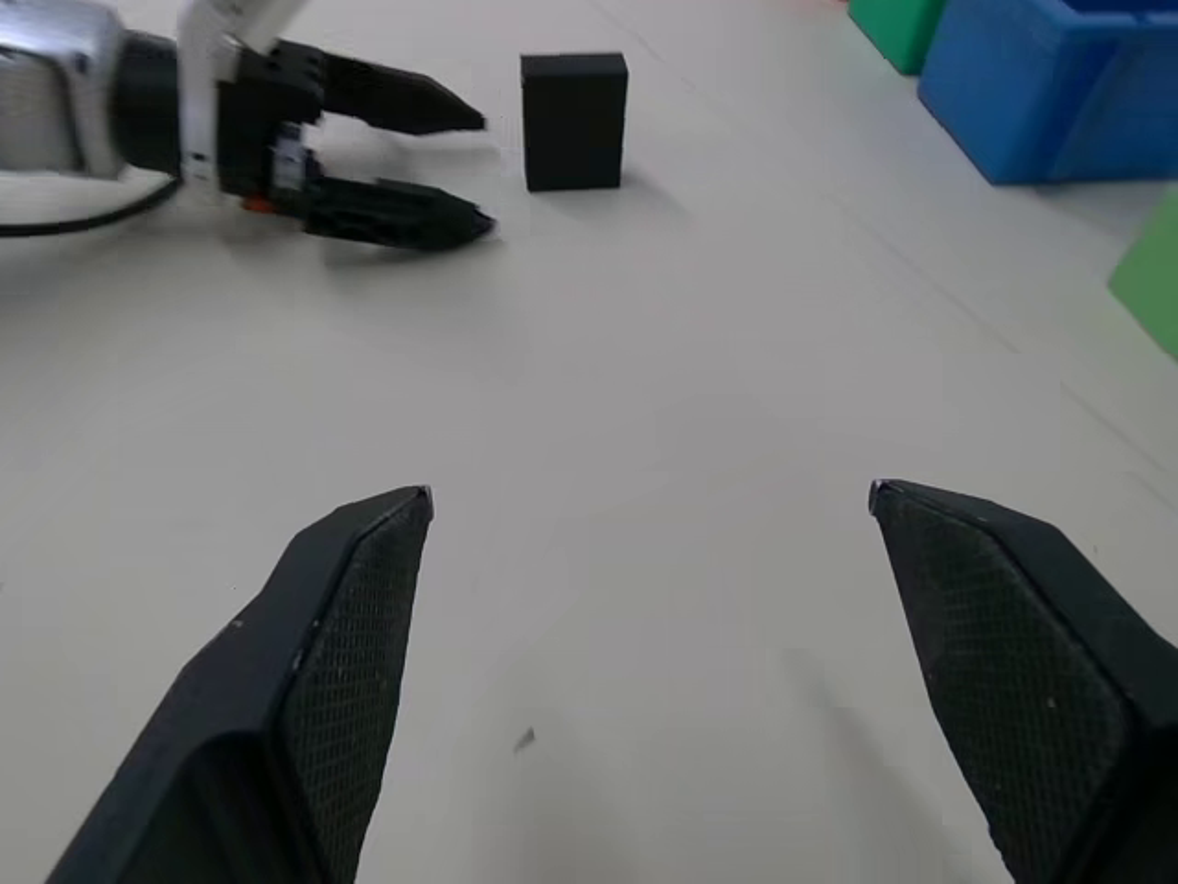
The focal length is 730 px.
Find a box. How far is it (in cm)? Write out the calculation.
Pixel: (573, 118)
Opposite edges: (524, 123), (625, 121)
Size in pixels = √((625 - 524)² + (123 - 121)²) = 101 px
Actual size ≈ 4.6 cm
Distance = focal length · actual size / size in pixels = 730 · 4.6 / 101 = 33.2 cm
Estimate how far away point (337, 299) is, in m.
0.296
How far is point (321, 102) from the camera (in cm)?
28.9
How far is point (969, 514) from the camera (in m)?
0.080
